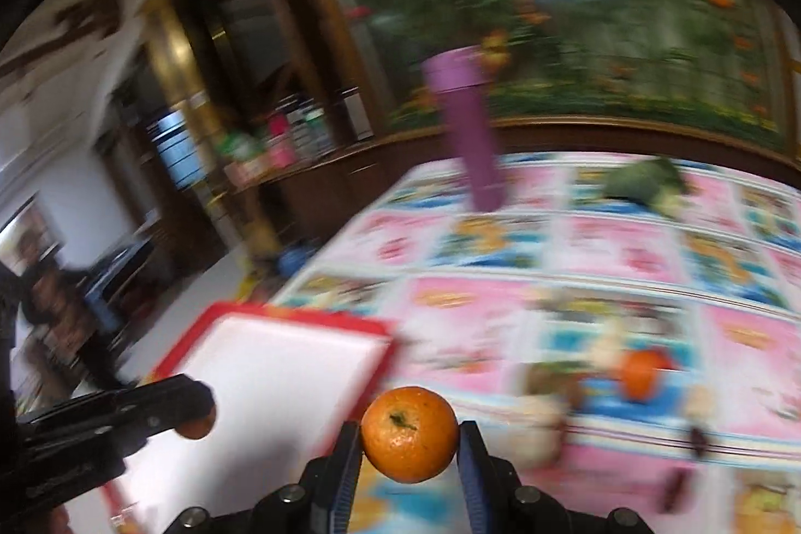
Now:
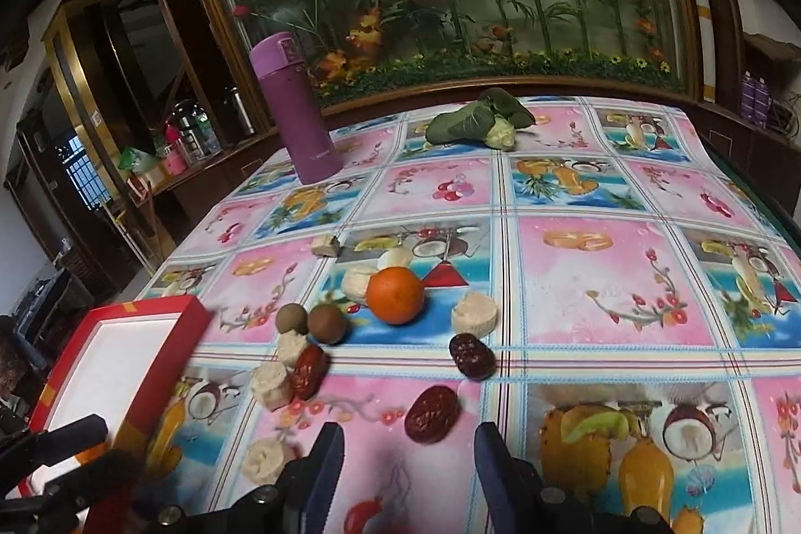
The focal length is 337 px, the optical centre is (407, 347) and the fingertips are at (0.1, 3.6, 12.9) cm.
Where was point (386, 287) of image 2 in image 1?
[644, 368]
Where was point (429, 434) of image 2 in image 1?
[674, 506]
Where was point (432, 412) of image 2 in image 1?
[676, 487]
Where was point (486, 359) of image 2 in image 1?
[707, 444]
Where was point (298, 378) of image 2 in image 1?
[560, 446]
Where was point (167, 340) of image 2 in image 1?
[361, 367]
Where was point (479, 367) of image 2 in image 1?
[703, 451]
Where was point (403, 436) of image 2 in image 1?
[654, 507]
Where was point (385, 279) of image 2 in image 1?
[643, 360]
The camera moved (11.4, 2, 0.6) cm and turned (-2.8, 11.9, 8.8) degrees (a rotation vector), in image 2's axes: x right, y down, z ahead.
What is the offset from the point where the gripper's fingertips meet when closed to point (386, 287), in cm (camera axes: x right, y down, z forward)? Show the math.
Match in image 1: (644, 368)
Lens distortion: too large to triangulate
Depth ≈ 18.4 cm
Right of the camera = (x - centre x) · depth / focal length = (386 - 407) · 18.4 / 337 = -1.1 cm
Down from the camera = (y - centre y) · depth / focal length = (287 - 347) · 18.4 / 337 = -3.3 cm
Offset = (right, down, depth) - fingertips = (-1.1, -3.3, 18.4) - (0.1, 3.6, 12.9) = (-1.2, -6.9, 5.5) cm
Would the fingertips close on that exact spot? no
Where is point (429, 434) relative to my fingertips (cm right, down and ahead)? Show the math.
Match in image 1: (674, 506)
Lens distortion: too large to triangulate
Depth ≈ 14.4 cm
Right of the camera = (x - centre x) · depth / focal length = (429 - 407) · 14.4 / 337 = 0.9 cm
Down from the camera = (y - centre y) · depth / focal length = (434 - 347) · 14.4 / 337 = 3.7 cm
Offset = (right, down, depth) - fingertips = (0.9, 3.7, 14.4) - (0.1, 3.6, 12.9) = (0.8, 0.1, 1.5) cm
Would the fingertips close on that exact spot? maybe
